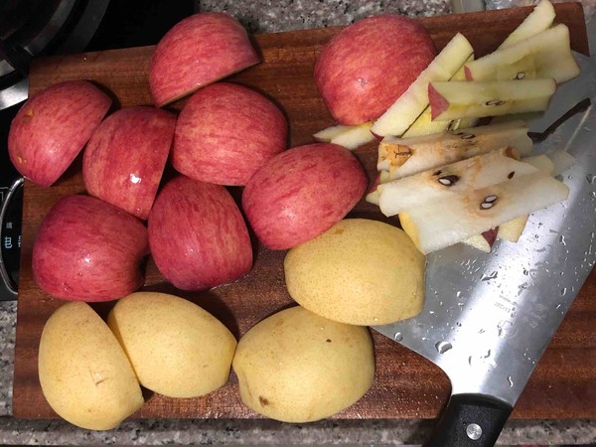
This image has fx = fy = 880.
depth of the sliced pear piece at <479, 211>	54 centimeters
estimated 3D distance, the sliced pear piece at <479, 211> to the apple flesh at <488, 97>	7 centimeters
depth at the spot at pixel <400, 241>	55 centimeters
